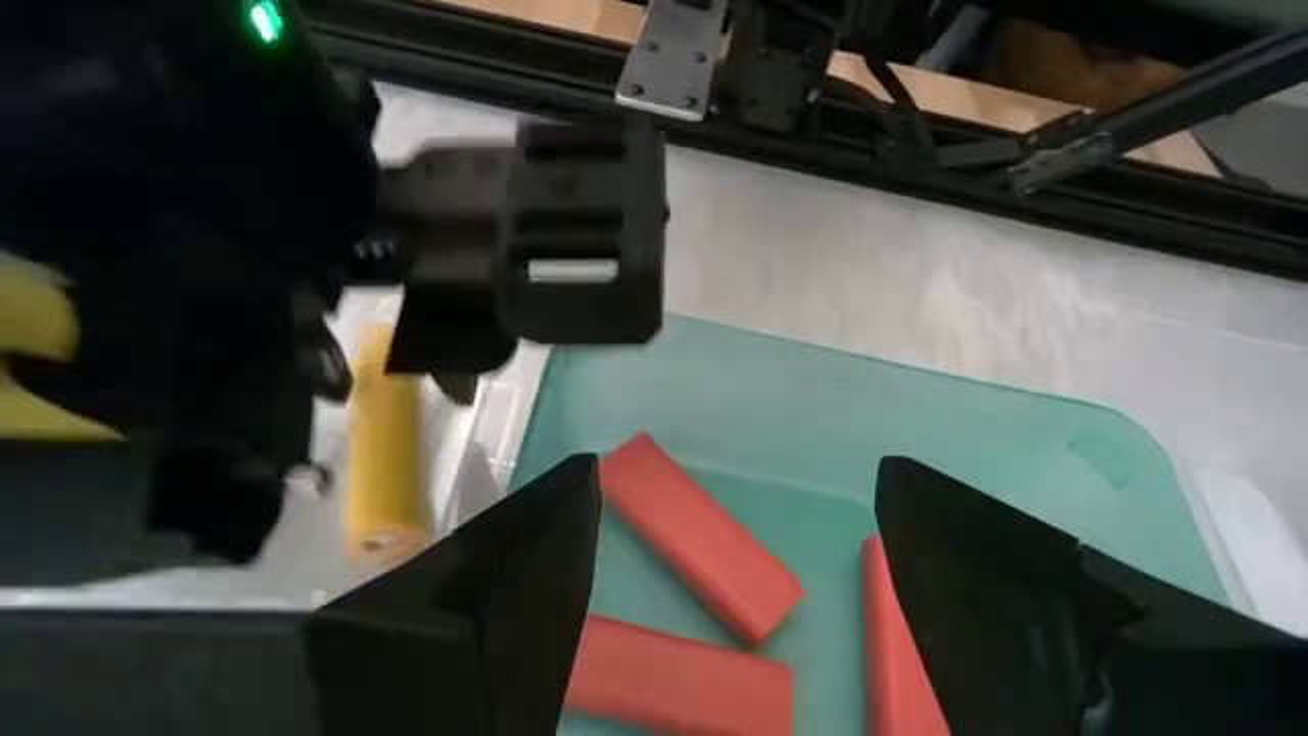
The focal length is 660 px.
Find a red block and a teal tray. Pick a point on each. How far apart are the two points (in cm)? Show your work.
Red block: pixel (732, 573), depth ≈ 20.1 cm
Teal tray: pixel (779, 416), depth ≈ 21.9 cm
Offset in the image plane ≈ 5.0 cm
Depth offset = 21.9 − 20.1 = 1.8 cm
Total distance = √(offset in the image plane² + depth offset²) = √(5.0² + 1.8²) = 5.3 cm
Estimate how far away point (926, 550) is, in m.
0.086
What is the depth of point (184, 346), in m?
0.087
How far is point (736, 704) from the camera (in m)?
0.180
